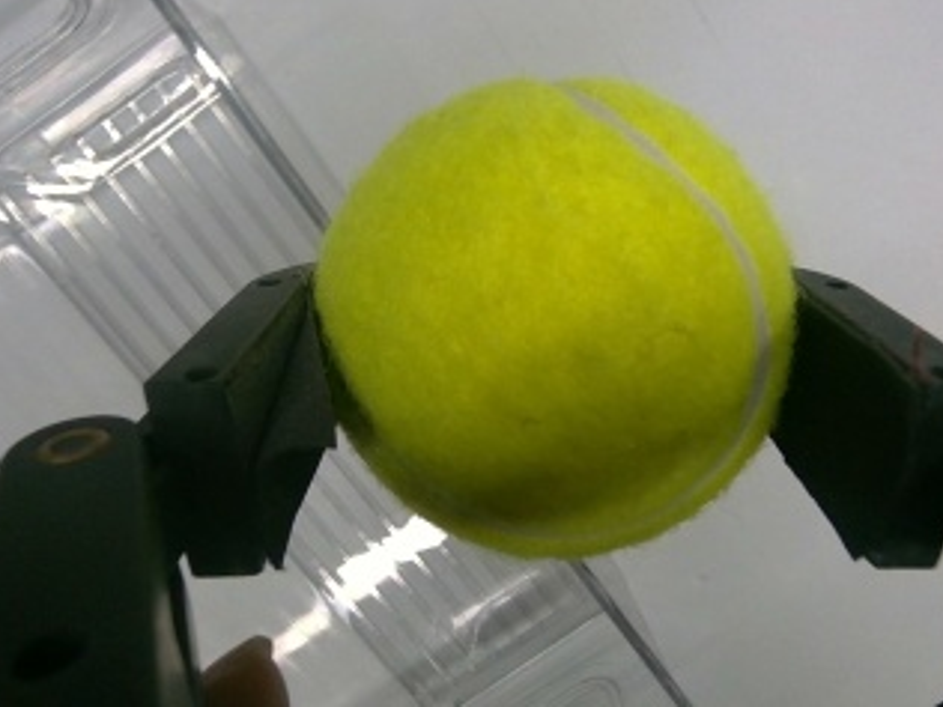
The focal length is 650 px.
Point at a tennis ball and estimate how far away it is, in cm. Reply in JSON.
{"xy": [553, 281], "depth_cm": 7.8}
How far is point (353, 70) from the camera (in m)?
0.205
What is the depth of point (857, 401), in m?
0.085
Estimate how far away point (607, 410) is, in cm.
8.0
